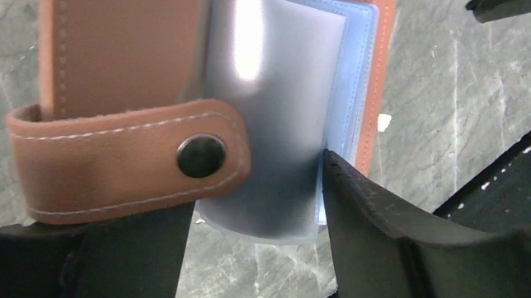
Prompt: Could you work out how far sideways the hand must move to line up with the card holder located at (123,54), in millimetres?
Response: left by 30 mm

